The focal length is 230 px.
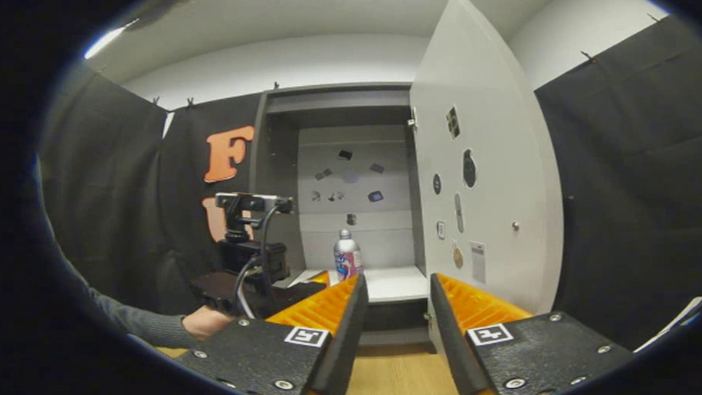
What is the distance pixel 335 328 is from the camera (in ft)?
0.291

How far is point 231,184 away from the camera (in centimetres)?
87.7

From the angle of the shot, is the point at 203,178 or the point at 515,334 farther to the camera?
the point at 203,178

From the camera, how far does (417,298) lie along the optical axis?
0.507m

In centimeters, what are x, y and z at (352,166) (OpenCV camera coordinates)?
(0.2, -12.9, 84.6)

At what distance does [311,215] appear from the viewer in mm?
837

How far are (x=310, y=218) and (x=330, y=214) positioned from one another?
0.077 metres

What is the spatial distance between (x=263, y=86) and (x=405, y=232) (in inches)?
41.78

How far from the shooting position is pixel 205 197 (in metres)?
0.870

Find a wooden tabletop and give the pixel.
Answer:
(402,376)

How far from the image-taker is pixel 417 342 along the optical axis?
1.767 feet

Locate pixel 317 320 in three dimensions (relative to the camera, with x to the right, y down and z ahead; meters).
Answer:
(-0.019, 0.067, 0.097)

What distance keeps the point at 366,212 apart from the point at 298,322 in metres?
0.744

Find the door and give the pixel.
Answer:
(487, 185)

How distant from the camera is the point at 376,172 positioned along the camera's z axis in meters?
0.842

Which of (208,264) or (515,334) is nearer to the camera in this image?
(515,334)

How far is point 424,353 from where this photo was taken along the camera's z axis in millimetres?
490

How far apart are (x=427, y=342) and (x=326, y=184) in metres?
0.697

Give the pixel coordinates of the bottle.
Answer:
[347,257]

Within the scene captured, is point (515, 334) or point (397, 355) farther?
point (397, 355)
